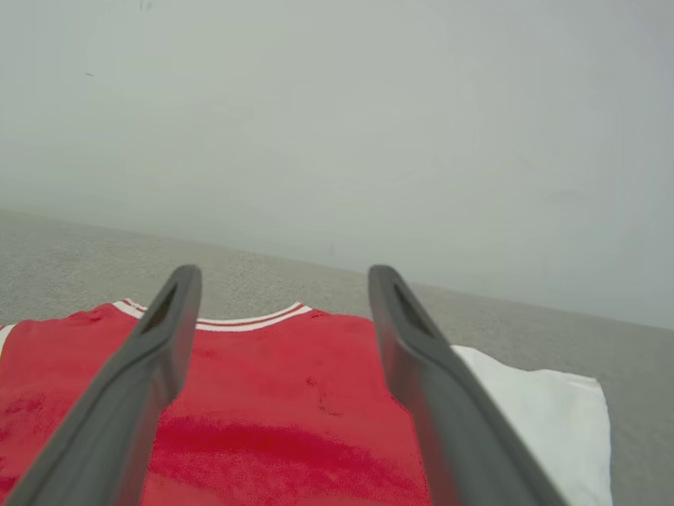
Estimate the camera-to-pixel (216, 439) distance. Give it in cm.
21.9cm from the camera.
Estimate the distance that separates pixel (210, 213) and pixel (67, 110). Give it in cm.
Estimated: 27.5cm.
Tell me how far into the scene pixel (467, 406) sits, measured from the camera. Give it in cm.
Somewhere near 7.3cm.
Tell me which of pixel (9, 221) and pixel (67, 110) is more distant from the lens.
The farther one is pixel (67, 110).
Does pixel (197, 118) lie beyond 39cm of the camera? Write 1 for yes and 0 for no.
1
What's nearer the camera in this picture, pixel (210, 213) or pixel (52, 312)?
I'd say pixel (52, 312).
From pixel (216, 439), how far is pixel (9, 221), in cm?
It comes to 44.7cm.
